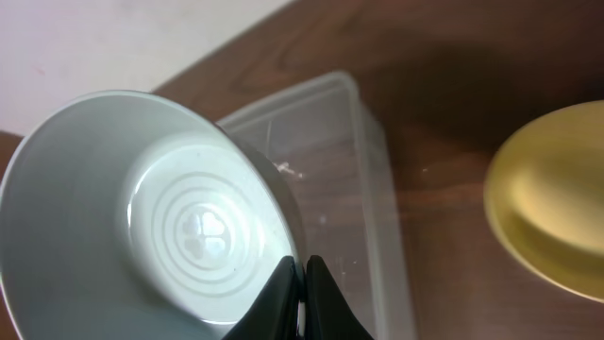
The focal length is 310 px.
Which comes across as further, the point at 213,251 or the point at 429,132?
the point at 429,132

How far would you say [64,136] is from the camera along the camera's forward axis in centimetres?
12.7

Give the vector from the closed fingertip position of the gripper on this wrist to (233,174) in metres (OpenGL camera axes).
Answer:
(-0.028, 0.032, -0.039)

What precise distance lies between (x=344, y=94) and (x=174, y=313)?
0.276 m

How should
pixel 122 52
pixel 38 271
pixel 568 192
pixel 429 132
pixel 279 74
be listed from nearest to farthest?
1. pixel 38 271
2. pixel 568 192
3. pixel 429 132
4. pixel 279 74
5. pixel 122 52

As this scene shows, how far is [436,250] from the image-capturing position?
256mm

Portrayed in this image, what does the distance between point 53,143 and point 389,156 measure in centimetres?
25.9

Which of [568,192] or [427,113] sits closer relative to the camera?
[568,192]

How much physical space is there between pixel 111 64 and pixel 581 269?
27.36 inches

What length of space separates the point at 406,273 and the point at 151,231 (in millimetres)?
210

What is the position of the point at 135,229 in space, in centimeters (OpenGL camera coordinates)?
(-8.4, -3.1, -15.5)

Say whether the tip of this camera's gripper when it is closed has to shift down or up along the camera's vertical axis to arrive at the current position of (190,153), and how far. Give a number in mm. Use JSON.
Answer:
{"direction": "up", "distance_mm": 42}

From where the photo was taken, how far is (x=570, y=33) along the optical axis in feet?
0.781

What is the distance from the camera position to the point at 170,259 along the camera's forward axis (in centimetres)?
15.1

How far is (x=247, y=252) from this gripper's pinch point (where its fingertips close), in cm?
5.0

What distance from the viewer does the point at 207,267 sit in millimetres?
146

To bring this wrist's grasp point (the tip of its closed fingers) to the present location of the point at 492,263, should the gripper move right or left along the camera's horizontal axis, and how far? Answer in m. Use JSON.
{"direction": "right", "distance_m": 0.147}

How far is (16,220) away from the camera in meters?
0.126

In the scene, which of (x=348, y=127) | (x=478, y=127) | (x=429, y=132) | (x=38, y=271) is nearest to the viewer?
(x=38, y=271)

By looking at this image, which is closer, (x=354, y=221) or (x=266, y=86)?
(x=354, y=221)

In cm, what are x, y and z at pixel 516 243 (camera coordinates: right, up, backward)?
(15.2, -5.2, -21.2)

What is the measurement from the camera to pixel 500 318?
0.724ft

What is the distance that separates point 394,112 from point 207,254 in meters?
0.236

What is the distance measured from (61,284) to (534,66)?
345mm

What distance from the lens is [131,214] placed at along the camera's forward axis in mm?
155

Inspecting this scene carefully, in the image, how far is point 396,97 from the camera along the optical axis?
31.0cm

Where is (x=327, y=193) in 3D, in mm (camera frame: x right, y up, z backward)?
(30, -26, -331)
